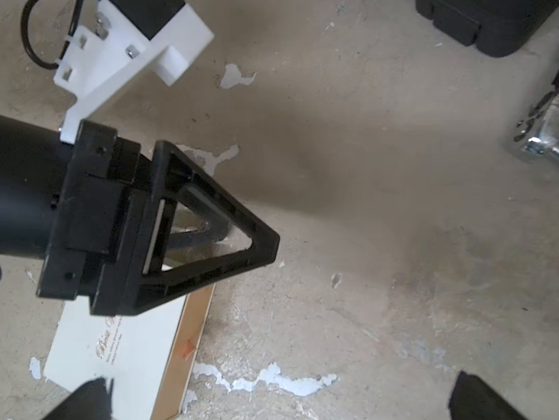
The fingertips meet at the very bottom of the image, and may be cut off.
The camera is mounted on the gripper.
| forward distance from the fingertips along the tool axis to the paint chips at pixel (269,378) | 3.8 in. |
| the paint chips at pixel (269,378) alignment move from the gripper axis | Left 0.3 in; down 4.5 in. |
